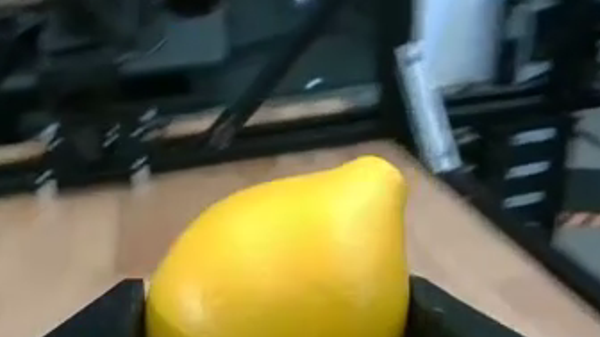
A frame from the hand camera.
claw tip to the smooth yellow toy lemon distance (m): 0.03
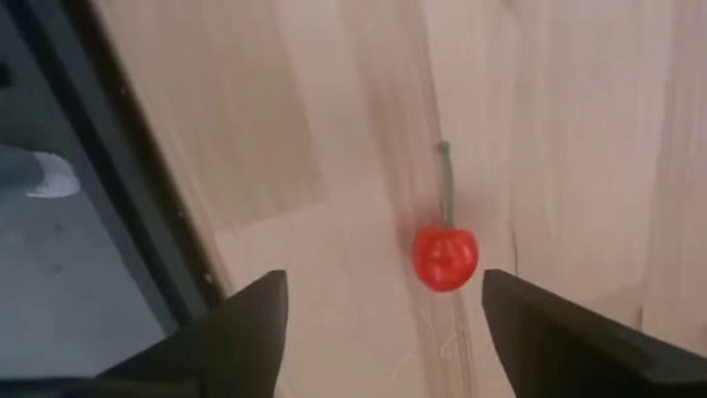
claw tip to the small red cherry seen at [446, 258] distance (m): 0.05
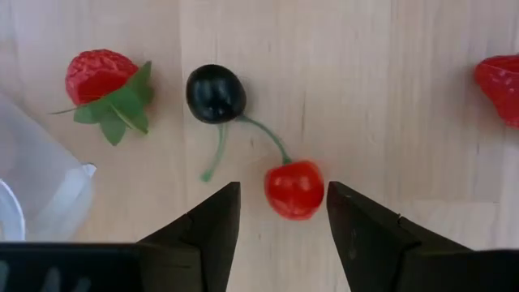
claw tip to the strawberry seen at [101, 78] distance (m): 0.09
